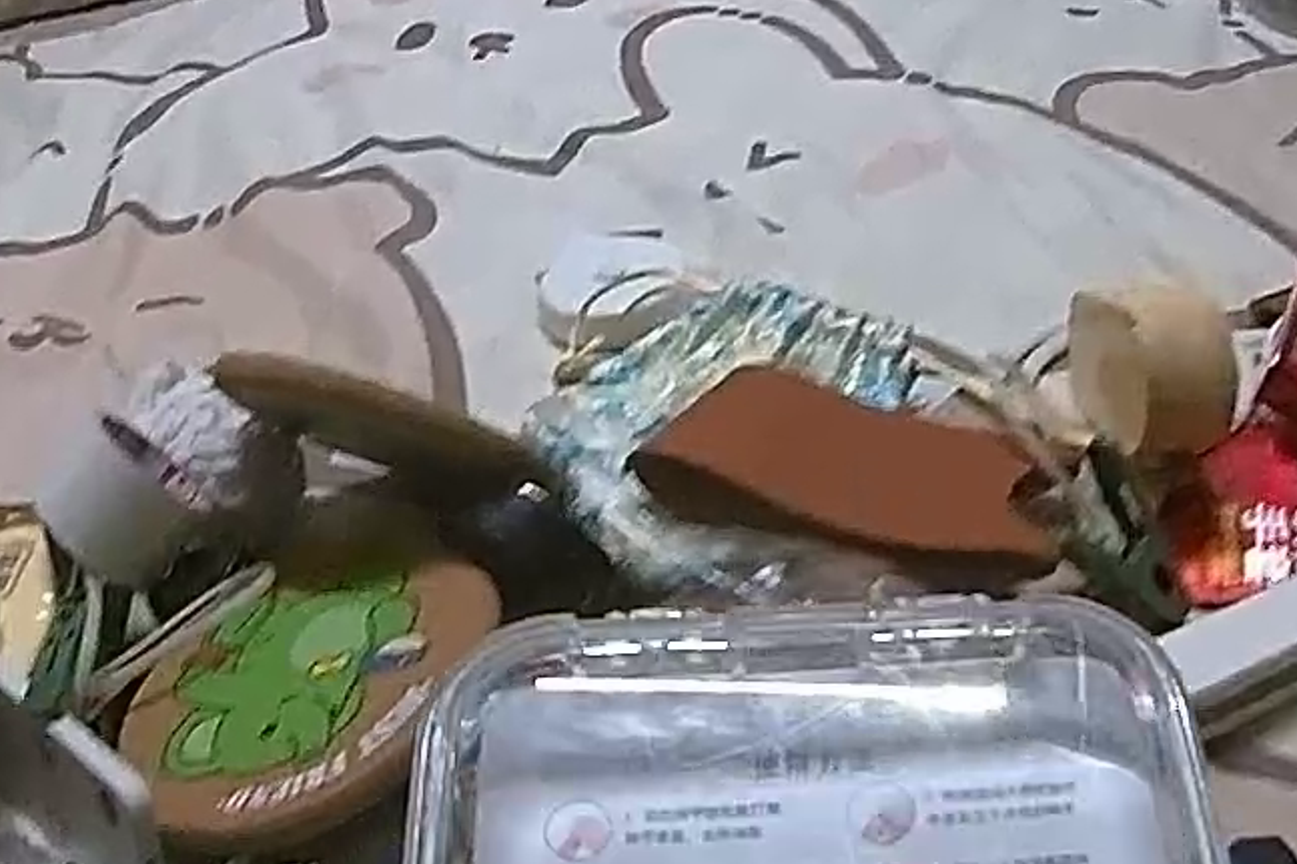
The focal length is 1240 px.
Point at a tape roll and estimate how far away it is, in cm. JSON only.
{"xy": [1147, 351], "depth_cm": 29.3}
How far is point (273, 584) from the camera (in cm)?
28.8
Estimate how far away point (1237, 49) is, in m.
0.588
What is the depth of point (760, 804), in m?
0.115
